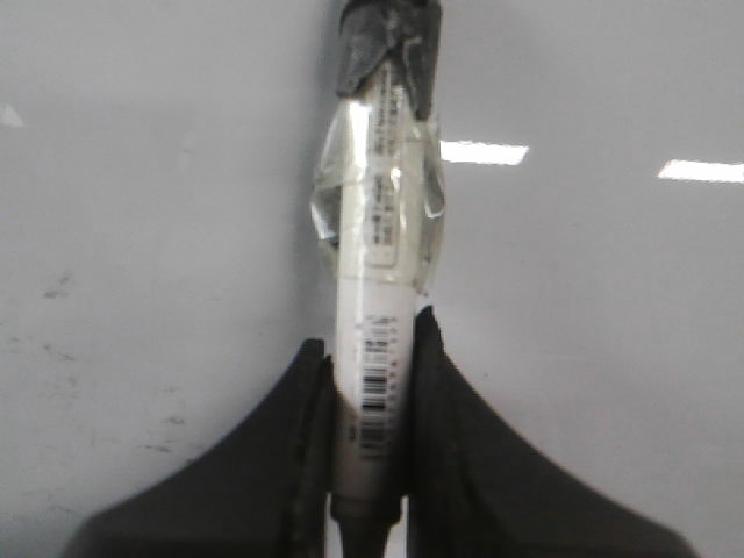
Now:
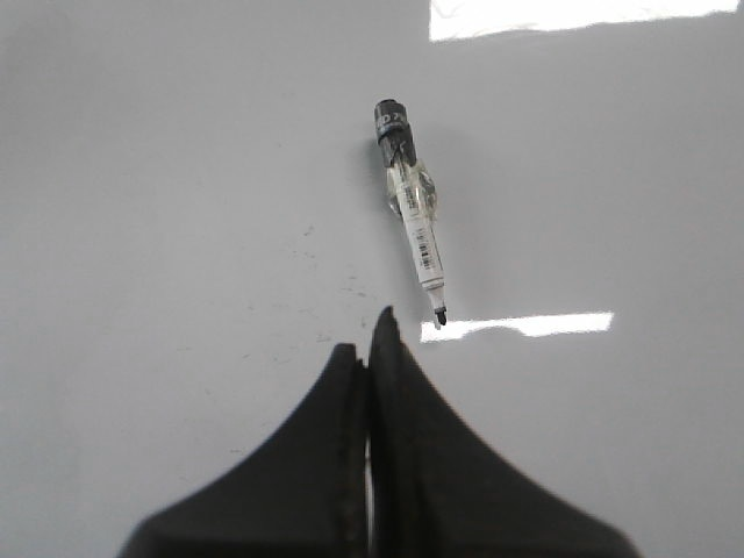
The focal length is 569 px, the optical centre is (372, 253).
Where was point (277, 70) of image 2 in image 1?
out of view
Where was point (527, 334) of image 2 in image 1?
out of view
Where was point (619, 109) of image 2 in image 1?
out of view
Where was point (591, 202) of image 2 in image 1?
out of view
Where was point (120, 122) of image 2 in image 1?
out of view
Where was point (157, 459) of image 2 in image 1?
out of view
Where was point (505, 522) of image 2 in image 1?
on the gripper
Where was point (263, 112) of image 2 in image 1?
out of view
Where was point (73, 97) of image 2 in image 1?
out of view
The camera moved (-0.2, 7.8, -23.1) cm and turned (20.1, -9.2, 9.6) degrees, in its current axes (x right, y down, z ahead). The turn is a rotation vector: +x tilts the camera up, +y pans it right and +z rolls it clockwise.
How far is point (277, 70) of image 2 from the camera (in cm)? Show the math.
Match in image 1: out of view, so can't triangulate
Estimated depth ≈ 37.7 cm
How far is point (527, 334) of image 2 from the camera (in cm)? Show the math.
Match in image 1: out of view, so can't triangulate
Estimated depth ≈ 33.9 cm
